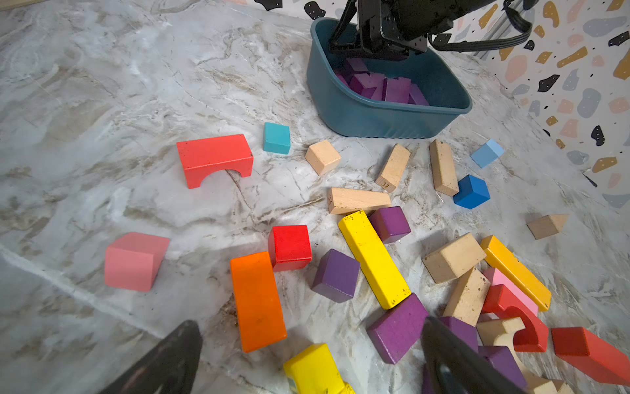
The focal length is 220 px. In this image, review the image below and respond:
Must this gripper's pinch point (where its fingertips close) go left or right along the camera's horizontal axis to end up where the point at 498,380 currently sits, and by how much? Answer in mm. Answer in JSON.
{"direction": "right", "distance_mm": 53}

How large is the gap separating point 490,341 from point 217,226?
0.929 ft

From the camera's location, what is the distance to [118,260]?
149 mm

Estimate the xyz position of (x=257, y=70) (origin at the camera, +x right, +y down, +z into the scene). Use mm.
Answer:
(-76, -172, 308)

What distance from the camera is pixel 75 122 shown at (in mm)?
194

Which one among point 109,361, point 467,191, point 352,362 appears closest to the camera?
point 109,361

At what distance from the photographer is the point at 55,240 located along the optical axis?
0.503 feet

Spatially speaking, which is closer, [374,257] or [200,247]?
[200,247]

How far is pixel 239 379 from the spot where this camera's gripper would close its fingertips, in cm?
9.7

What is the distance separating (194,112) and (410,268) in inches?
11.11

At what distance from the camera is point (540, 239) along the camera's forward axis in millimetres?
337

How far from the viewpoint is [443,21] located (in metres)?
0.21

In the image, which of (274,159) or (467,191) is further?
(467,191)

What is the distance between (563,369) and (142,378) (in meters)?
0.39

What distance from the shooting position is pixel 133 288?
0.495ft

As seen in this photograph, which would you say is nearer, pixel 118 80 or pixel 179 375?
pixel 179 375

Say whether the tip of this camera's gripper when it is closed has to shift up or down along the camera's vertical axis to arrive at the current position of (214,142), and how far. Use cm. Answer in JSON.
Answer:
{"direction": "up", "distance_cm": 10.0}

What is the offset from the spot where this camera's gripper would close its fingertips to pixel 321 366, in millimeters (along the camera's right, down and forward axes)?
(6, 52, 54)

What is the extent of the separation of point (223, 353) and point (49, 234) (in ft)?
0.47

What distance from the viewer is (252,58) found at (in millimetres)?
316

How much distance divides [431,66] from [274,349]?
0.44 metres

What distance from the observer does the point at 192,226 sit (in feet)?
0.61

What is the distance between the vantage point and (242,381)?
0.15 m

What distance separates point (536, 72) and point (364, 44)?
62.0cm

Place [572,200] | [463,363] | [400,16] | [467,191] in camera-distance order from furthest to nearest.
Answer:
[572,200], [467,191], [400,16], [463,363]

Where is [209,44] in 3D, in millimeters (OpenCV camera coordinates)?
(-139, -201, 301)

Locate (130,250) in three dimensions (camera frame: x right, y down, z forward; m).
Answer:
(-0.125, 0.031, 0.152)
